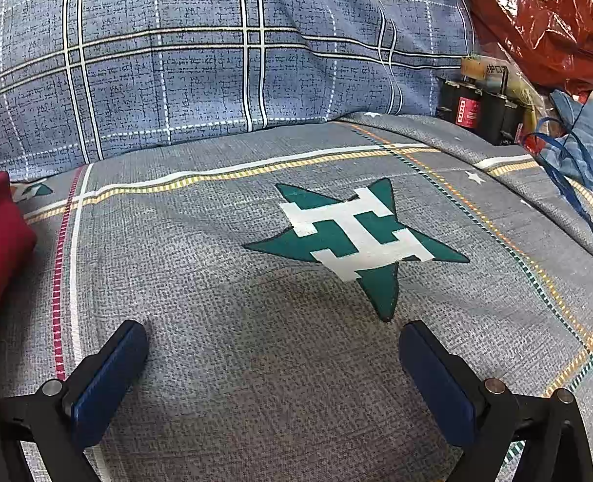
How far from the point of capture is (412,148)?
9.02 inches

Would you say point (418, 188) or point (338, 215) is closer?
point (338, 215)

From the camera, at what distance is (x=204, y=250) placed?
0.14 m

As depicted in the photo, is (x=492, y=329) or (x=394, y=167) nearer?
(x=492, y=329)

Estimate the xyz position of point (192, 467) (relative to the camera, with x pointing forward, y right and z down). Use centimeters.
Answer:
(7.6, -3.3, 7.7)

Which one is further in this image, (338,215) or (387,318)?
(338,215)

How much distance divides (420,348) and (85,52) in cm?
29.6

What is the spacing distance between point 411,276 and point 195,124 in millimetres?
208

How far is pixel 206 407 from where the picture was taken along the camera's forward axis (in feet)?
0.30

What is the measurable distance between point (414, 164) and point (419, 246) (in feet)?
0.29

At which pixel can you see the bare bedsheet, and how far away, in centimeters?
(266, 413), 9.1 centimeters

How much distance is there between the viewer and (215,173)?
0.620ft

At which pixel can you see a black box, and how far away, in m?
(485, 112), 0.270 m

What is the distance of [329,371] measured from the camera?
103mm

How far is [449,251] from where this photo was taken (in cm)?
14.8

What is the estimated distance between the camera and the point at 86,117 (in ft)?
0.65

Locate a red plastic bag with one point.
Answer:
(548, 0)

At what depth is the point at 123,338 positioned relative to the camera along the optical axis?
0.09 m

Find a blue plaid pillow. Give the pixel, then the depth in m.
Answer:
[168, 48], 0.190 m

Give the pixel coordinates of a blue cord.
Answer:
[568, 192]

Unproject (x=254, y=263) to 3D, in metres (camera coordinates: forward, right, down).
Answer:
(0.134, -0.019, 0.010)

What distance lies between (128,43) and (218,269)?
20.4 cm
